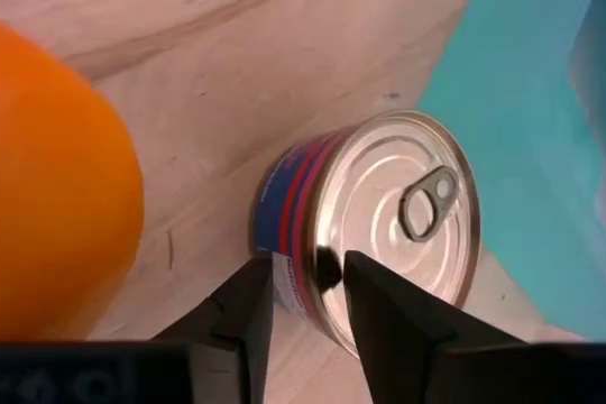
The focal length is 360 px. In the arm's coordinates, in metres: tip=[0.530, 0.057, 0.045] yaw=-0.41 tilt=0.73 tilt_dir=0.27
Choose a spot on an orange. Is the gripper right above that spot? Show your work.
Orange: pixel (12, 168)
Where the gripper would land: (308, 266)
Gap right in the image ≈ -0.073 m
Gap up in the image ≈ 0.026 m
Image right, in the arm's axes = (cos(yaw), sin(yaw)) = (cos(-0.41), sin(-0.41)) = (0.917, -0.399)
Image up, in the arm's axes = (-sin(yaw), cos(yaw)) = (0.399, 0.917)
Move = gap right × image right + gap up × image up = -0.073 × (0.917, -0.399) + 0.026 × (0.399, 0.917) = (-0.057, 0.053) m
New position = tip + move = (0.530, 0.057) + (-0.057, 0.053) = (0.473, 0.110) m
Distance to move = √((-0.057)² + 0.053²) = 0.078 m
Lined up (within 0.02 m)? 0.078 ≥ 0.02, so no
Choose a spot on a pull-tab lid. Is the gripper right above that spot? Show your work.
Pull-tab lid: pixel (383, 229)
Where the gripper would land: (308, 266)
Gap right in the image ≈ 0.026 m
Gap up in the image ≈ 0.011 m
Image right, in the arm's axes = (cos(yaw), sin(yaw)) = (cos(-0.41), sin(-0.41)) = (0.917, -0.399)
Image up, in the arm's axes = (-sin(yaw), cos(yaw)) = (0.399, 0.917)
Move = gap right × image right + gap up × image up = 0.026 × (0.917, -0.399) + 0.011 × (0.399, 0.917) = (0.028, 0.000) m
New position = tip + move = (0.530, 0.057) + (0.028, 0.000) = (0.558, 0.057) m
Distance to move = √(0.028² + 0.000²) = 0.028 m
Lined up (within 0.02 m)? 0.028 ≥ 0.02, so no
